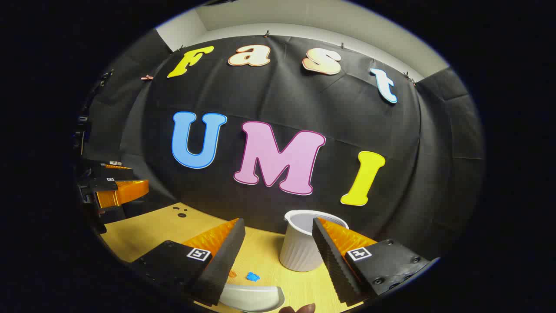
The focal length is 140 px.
Measured from the camera, pixel (349, 132) is 0.53 m away.
Pixel (394, 181) has a depth from the camera of 0.54 m.
Checking pixel (311, 190) against pixel (294, 255), the one with less depth is pixel (294, 255).
A straight line from pixel (294, 255) to pixel (349, 132) would be 0.59 m long.
distance from pixel (394, 181) to pixel (294, 144) is roughly 0.59 m
The depth of pixel (294, 144) is 0.55 m.
Pixel (385, 206) lies at roughly 0.56 m from the camera.
Pixel (324, 69) lies at roughly 0.50 m from the camera.
